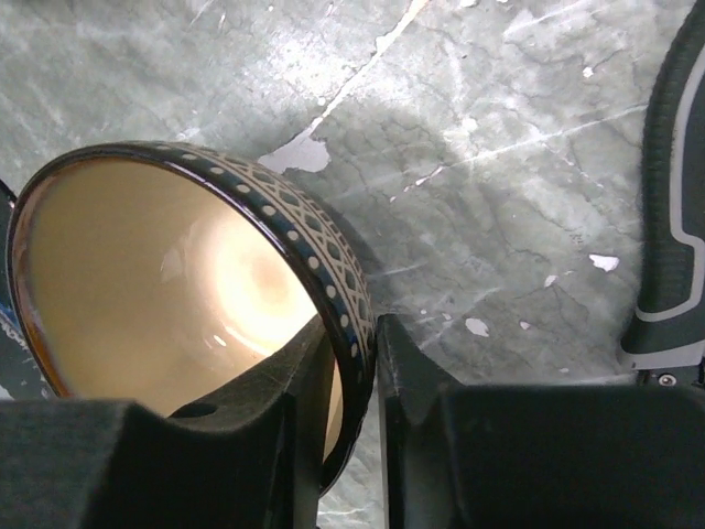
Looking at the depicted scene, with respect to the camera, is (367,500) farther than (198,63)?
Yes

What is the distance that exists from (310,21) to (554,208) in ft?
0.296

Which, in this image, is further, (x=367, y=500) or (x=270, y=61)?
(x=367, y=500)

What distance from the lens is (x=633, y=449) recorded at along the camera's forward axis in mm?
31

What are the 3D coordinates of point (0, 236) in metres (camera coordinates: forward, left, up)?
(0.237, 0.170, 0.014)

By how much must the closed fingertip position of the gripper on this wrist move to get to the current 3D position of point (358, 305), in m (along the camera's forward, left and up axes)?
(-0.031, 0.000, 0.008)

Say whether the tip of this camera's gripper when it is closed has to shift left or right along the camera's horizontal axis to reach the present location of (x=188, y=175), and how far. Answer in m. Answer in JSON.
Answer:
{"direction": "left", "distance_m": 0.038}

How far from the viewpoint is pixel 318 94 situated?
0.487 feet

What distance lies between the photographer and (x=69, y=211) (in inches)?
5.43

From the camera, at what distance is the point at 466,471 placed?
0.031 metres

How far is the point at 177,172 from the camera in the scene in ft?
0.361

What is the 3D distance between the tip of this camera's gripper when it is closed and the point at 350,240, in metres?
0.030

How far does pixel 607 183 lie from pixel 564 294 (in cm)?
3.5

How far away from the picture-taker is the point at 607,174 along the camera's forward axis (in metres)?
0.125

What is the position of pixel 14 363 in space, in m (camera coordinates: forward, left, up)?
(0.270, 0.185, -0.054)

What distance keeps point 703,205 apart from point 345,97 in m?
0.100

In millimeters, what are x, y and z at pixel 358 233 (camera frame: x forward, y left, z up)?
(161, -2, 11)

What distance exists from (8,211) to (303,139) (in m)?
0.162

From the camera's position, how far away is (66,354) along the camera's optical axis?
159 mm

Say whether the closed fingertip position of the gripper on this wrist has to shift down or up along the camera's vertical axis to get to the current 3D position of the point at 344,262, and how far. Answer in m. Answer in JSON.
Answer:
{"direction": "up", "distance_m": 0.018}

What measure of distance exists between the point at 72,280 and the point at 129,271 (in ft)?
0.056

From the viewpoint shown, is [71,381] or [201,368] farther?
[201,368]

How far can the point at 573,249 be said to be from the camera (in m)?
0.136

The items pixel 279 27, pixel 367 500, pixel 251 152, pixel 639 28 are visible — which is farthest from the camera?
pixel 367 500

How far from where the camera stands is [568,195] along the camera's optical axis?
0.428ft

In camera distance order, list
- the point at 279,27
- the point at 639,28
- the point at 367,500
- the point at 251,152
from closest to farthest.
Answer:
the point at 639,28, the point at 279,27, the point at 251,152, the point at 367,500

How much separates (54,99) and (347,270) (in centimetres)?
15.3
